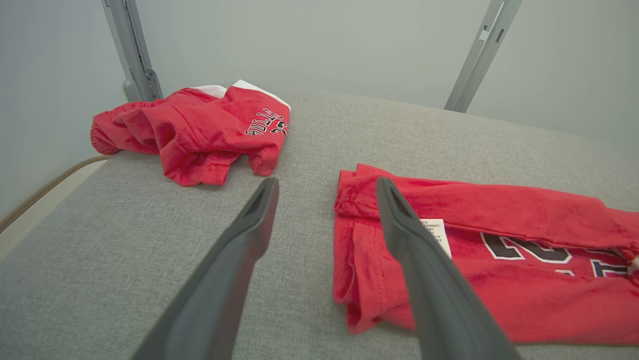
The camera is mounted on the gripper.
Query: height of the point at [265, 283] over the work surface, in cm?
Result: 0.0
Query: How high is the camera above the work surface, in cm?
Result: 19.3
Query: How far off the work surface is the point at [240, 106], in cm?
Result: 1.9
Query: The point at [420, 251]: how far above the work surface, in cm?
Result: 12.7
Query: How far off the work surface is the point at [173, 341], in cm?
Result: 12.8
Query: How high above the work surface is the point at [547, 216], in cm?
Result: 3.1
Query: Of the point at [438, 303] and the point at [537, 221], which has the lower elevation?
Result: point at [537, 221]
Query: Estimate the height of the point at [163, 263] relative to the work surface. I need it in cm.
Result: 0.0
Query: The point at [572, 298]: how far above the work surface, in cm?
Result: 1.7
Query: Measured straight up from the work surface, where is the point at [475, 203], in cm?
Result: 3.4
